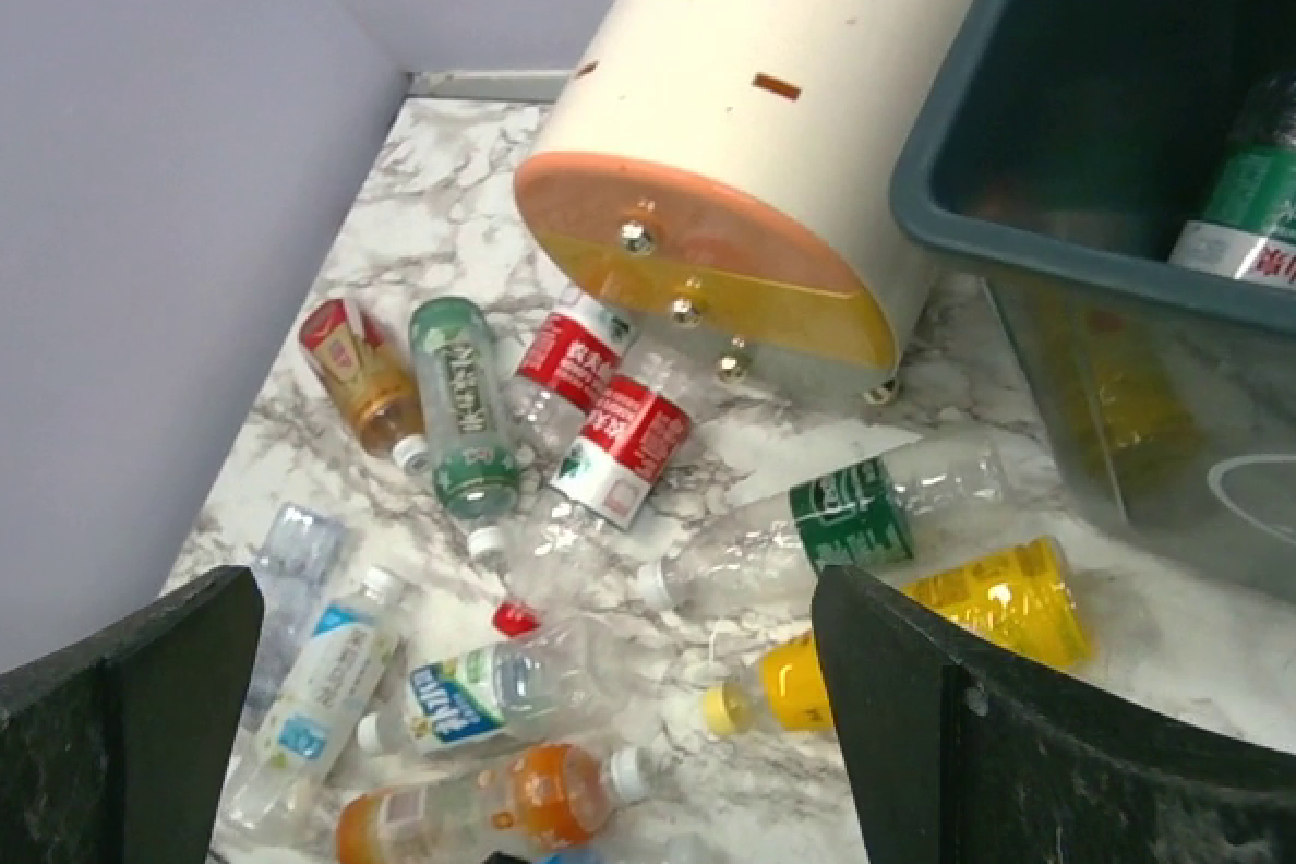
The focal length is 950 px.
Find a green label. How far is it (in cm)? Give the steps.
Location: (847, 516)
Opposite edges: (801, 542), (894, 506)
Apparent size = √((894 - 801)² + (542 - 506)²) = 100 px
Real size ≈ 5.6 cm
Distance = focal length · real size / apparent size = 950 · 5.6 / 100 = 53.2 cm
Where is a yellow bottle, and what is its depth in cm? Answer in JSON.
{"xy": [1000, 596], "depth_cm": 47.3}
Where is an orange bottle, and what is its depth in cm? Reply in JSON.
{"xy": [524, 806], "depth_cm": 56.7}
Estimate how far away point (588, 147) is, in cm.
46.2
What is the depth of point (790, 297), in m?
0.486
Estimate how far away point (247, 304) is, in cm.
93.7
